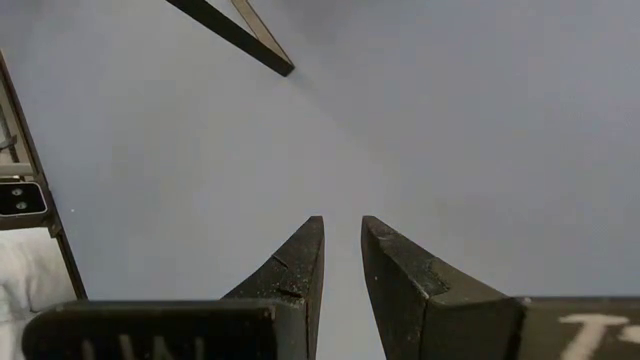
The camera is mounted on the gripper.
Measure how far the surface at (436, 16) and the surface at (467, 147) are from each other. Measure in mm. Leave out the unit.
85

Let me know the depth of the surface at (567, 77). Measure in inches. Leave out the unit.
6.8

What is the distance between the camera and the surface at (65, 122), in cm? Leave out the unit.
37.8

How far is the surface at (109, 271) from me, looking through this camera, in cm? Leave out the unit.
33.3

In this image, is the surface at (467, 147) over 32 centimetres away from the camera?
No

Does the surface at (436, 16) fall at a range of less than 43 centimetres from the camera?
Yes

